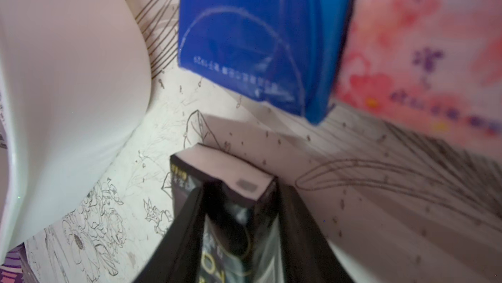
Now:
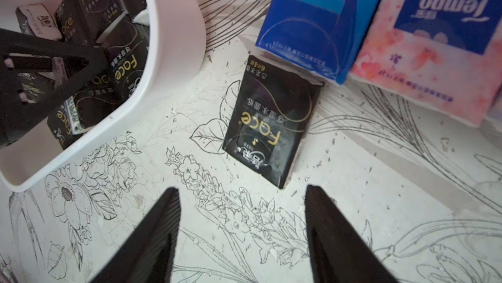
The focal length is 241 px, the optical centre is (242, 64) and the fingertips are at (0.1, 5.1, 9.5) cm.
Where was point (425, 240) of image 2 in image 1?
out of view
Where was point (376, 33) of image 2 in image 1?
[371, 5]
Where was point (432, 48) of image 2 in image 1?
out of view
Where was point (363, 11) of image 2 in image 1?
out of view
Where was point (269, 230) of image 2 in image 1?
out of view
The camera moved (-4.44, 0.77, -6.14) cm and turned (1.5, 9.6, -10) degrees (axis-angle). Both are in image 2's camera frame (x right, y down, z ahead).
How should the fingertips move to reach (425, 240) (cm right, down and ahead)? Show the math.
Same point in image 1: out of view, so can't triangulate
Estimated depth ≈ 12.9 cm
Right of the camera ≈ 9.8 cm
Down from the camera ≈ 8.9 cm
From the fingertips = (right, down, depth) - fingertips = (9.8, 8.9, 12.9) - (0.1, 5.1, 9.5) = (9.7, 3.8, 3.4) cm
Between the fingers? no
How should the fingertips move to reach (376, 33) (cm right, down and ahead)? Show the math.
Same point in image 1: (371, 5)
Lens distortion: small
With the camera's turn undone = (371, 5) rotated by (-1.5, -9.6, 10) degrees = (330, 34)
Shift in x = 330 - 376 = -46 px
Pixels from centre = 330 - 242 = 88 px
Depth = (focal length · move right - pixels from centre · move ahead) / shift = (241 · (-4.44) - 88 · (-6.14)) / (-46) = (-1070.04 - (-540.32)) / (-46) = -529.72 / (-46) = 11.5 cm
Right of the camera ≈ 6.4 cm
Down from the camera ≈ -1.3 cm
From the fingertips = (right, down, depth) - fingertips = (6.4, -1.3, 11.5) - (0.1, 5.1, 9.5) = (6.3, -6.4, 2.0) cm
Between the fingers? no
